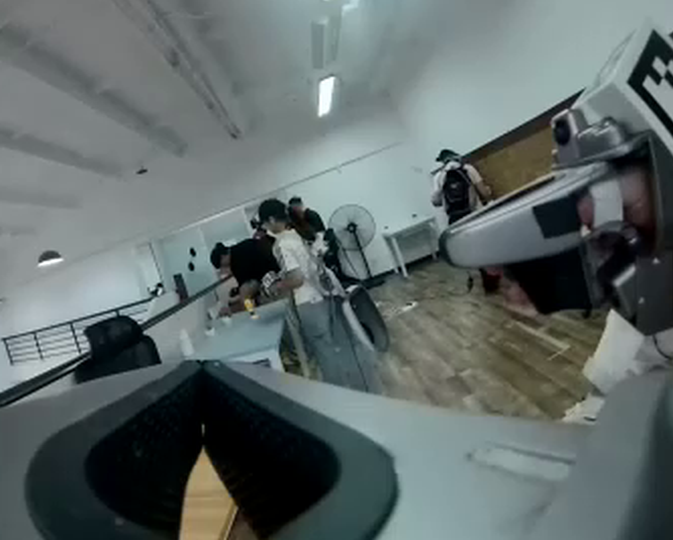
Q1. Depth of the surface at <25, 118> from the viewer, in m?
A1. 2.05

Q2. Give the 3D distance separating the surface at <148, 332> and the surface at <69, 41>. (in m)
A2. 2.78

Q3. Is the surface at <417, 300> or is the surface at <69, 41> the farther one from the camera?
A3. surface at <417, 300>

